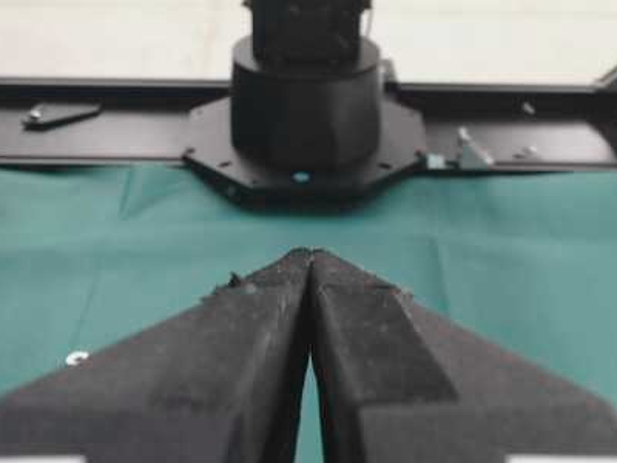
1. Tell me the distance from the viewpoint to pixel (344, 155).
0.674m
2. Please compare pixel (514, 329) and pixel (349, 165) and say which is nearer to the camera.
pixel (514, 329)
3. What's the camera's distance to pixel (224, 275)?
0.594m
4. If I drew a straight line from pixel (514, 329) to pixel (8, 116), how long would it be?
0.425m
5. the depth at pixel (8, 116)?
0.755m
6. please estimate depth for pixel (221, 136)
0.710m
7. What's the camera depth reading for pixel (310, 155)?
0.666m
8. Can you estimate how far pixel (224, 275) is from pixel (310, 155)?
0.119m
